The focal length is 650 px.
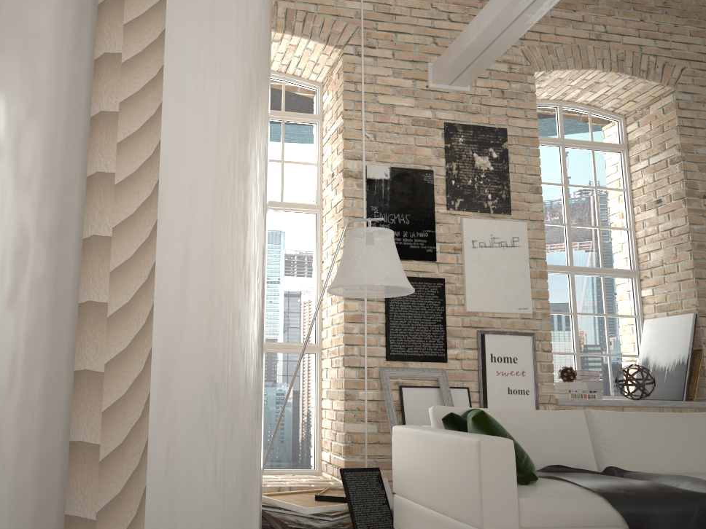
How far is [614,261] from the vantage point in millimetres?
6827

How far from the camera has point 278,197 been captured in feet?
19.3

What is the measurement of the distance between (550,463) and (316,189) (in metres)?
3.15

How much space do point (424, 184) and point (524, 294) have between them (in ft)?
4.03

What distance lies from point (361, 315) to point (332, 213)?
978mm

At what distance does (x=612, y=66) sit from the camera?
6368mm

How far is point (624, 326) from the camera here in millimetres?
6721

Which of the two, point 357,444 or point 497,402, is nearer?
point 357,444

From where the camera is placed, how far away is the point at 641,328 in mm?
6722

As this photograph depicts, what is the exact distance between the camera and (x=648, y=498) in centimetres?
320

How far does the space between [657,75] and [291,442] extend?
4.79m

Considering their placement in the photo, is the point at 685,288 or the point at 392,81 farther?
the point at 685,288

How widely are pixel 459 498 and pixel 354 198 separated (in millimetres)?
2789

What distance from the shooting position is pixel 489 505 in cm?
296

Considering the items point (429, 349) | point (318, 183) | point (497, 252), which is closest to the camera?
point (429, 349)

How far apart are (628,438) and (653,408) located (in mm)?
1911

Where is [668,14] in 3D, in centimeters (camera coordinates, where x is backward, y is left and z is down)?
(-670, -300, -241)

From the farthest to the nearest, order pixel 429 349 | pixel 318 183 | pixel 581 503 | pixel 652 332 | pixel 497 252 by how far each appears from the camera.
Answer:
pixel 652 332
pixel 318 183
pixel 497 252
pixel 429 349
pixel 581 503

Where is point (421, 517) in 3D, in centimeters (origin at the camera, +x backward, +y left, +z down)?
(-352, -36, 134)

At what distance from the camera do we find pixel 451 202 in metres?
5.59

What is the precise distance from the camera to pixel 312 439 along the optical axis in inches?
219

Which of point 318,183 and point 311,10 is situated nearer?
point 311,10

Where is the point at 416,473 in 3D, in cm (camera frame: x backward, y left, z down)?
(-362, -34, 114)
